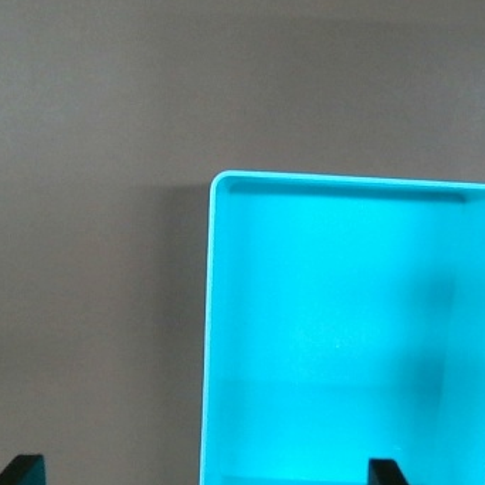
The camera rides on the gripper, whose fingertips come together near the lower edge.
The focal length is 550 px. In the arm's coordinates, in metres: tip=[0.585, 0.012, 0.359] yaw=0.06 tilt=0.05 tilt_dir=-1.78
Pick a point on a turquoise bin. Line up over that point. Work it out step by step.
Turquoise bin: pixel (362, 295)
Spot straight below the gripper: (236, 273)
Gap right in the picture ≈ 0.116 m
Gap up in the picture ≈ -0.023 m
Picture right, in the arm's axes = (cos(yaw), sin(yaw)) = (cos(0.06), sin(0.06)) = (0.998, 0.060)
Picture up, in the arm's axes = (-sin(yaw), cos(yaw)) = (-0.060, 0.998)
Move = gap right × picture right + gap up × picture up = 0.116 × (0.998, 0.060) + (-0.023) × (-0.060, 0.998) = (0.117, -0.016) m
New position = tip + move = (0.585, 0.012) + (0.117, -0.016) = (0.702, -0.004) m
Distance to move = √(0.117² + (-0.016)²) = 0.118 m
Lined up already (within 0.02 m)? 0.118 ≥ 0.02, so no
